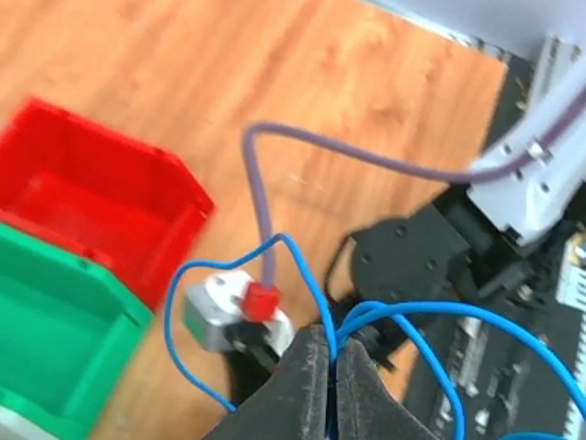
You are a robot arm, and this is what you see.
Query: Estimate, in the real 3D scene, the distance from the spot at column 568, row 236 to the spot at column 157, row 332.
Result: Around 0.405 m.
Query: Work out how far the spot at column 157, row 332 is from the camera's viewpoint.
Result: Around 0.575 m.
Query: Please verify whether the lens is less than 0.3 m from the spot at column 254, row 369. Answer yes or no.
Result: No.
